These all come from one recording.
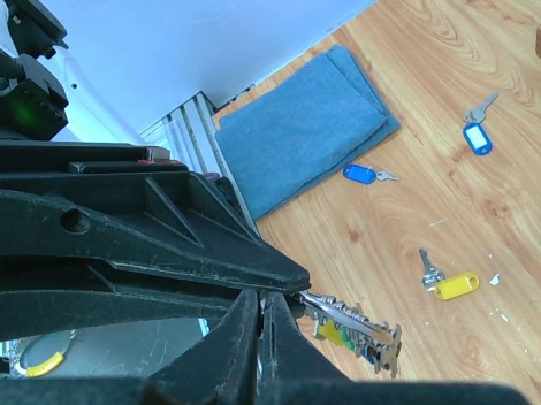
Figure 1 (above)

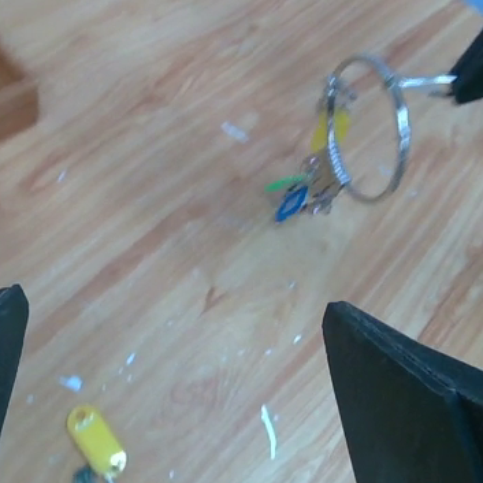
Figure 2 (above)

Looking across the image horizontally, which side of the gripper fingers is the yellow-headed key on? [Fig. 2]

left

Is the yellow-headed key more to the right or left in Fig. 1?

right

